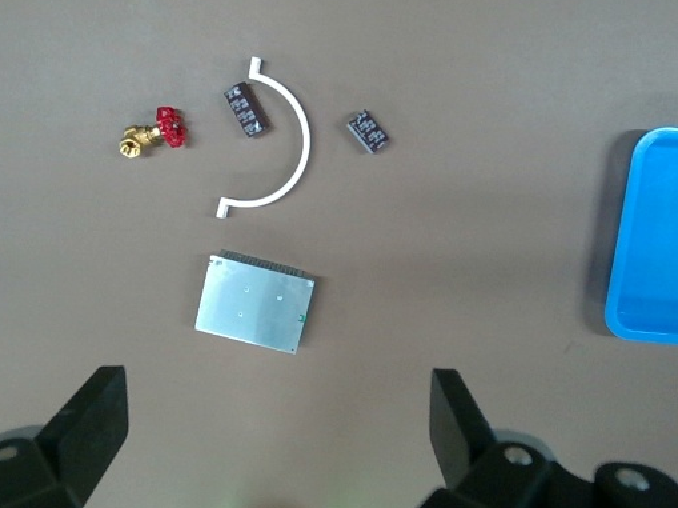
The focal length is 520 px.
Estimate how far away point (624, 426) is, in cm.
68.4
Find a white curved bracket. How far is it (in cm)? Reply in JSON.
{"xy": [255, 75], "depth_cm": 61.1}
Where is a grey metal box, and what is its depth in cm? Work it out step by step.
Pixel: (255, 302)
Edge pixels: (204, 288), (305, 314)
Apparent span = sqrt((305 - 204)**2 + (314 - 288)**2) = 104 px
True span ~ 12.9 cm
Depth = focal length * true span / apparent span = 520 * 12.9 / 104 = 64.5 cm
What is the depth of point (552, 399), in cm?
68.1
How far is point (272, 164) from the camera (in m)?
0.645
